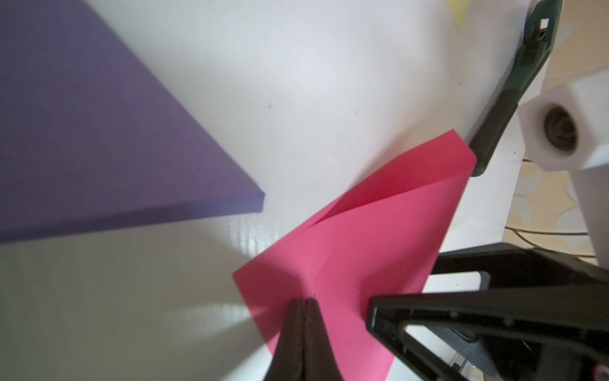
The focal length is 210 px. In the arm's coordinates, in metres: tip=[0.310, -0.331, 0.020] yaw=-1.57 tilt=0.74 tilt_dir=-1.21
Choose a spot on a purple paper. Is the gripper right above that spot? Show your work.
Purple paper: pixel (111, 160)
Where the gripper would land: (295, 302)
Gap right in the image ≈ -0.054 m
Gap up in the image ≈ 0.066 m
Image right, in the arm's axes = (cos(yaw), sin(yaw)) = (cos(-1.57), sin(-1.57)) = (0.001, -1.000)
Image up, in the arm's axes = (-sin(yaw), cos(yaw)) = (1.000, 0.001)
Move = gap right × image right + gap up × image up = -0.054 × (0.001, -1.000) + 0.066 × (1.000, 0.001) = (0.066, 0.054) m
Target = tip + move = (0.310, -0.331) + (0.066, 0.054) = (0.376, -0.277) m
Distance to move = √(0.066² + 0.054²) = 0.085 m
Lined up (within 0.02 m)? 0.085 ≥ 0.02, so no
